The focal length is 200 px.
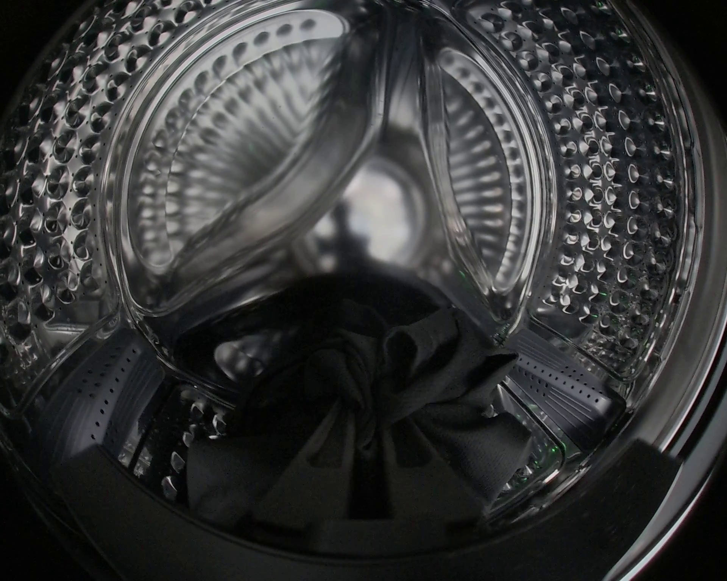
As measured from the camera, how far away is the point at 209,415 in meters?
0.17

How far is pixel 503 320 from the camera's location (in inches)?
9.13

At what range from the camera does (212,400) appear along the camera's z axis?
17.5 centimetres

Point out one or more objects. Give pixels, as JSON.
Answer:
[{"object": "steel drum", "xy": [629, 189]}, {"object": "dark garment", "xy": [364, 423]}]

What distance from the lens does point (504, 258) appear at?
220mm

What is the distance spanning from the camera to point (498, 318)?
0.23 metres

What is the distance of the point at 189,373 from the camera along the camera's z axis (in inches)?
6.55

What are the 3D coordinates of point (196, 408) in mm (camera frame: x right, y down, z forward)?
(-185, 133, 158)

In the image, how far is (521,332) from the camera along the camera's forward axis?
225 millimetres

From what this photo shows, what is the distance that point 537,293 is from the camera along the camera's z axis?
0.22 meters
